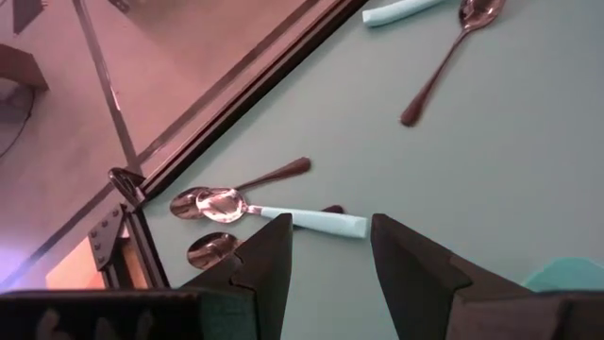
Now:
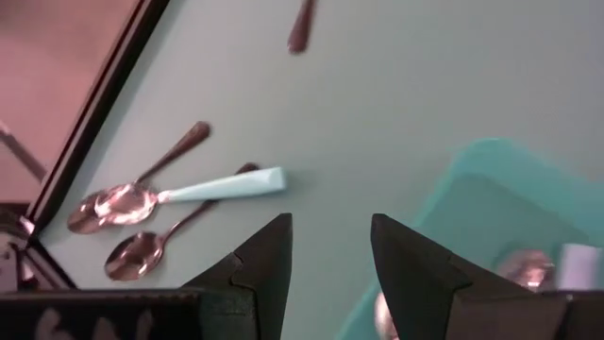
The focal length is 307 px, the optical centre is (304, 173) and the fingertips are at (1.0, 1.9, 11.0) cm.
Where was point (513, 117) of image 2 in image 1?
out of view
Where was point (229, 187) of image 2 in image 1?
[314, 220]
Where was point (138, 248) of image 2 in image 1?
[221, 245]
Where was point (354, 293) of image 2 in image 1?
out of view
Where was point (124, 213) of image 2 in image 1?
[221, 212]
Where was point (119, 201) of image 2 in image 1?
[220, 201]
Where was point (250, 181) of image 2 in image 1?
[335, 222]
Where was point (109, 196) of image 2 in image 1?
[213, 195]
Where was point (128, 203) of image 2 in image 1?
[226, 205]
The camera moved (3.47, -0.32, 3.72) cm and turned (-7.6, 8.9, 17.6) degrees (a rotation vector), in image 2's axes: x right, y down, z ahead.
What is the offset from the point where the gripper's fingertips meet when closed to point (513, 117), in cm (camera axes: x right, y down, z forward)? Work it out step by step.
In image 1: out of view, so can't triangulate
Estimated depth ~ 20.8 cm
Right of the camera ~ 14.4 cm
Down from the camera ~ -3.8 cm
From the fingertips = (right, down, depth) - fingertips = (14.4, -3.8, 20.8) - (1.0, 1.9, 11.0) = (13.4, -5.7, 9.8) cm
Between the fingers? no
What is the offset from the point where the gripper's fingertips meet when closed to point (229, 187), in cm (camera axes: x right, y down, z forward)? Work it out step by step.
In image 1: (314, 220)
Lens distortion: small
With the camera's turn undone = (314, 220) rotated by (7.6, -8.9, -17.6) degrees = (274, 182)
Disparity in x = 274 - 229 = 45 px
Pixels from centre = 274 - 304 = -30 px
Depth = (focal length * move right - pixels from centre * move ahead) / disparity = (307 * 3.47 - (-30) * 3.72) / 45 = (1065.29 - (-111.6)) / 45 = 1176.89 / 45 = 26.2 cm
Right of the camera = (x - centre x) * depth / focal length = (229 - 304) * 26.2 / 307 = -6.4 cm
Down from the camera = (y - centre y) * depth / focal length = (187 - 173) * 26.2 / 307 = 1.2 cm
From the fingertips = (right, down, depth) - fingertips = (-6.4, 1.2, 26.2) - (1.0, 1.9, 11.0) = (-7.4, -0.7, 15.2) cm
Between the fingers? no
